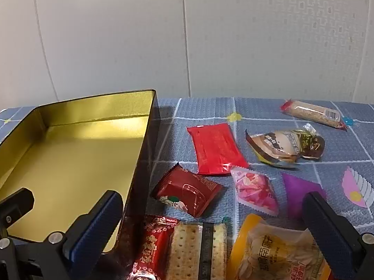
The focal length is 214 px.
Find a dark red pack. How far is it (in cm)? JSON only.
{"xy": [189, 192], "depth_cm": 19.8}
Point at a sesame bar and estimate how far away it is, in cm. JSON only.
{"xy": [313, 111], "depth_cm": 32.7}
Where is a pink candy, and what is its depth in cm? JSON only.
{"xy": [255, 191], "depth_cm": 19.8}
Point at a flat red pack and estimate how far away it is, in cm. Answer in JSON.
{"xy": [215, 149], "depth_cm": 26.5}
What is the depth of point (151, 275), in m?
0.135
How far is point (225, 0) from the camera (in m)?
0.346
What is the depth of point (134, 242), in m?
0.154
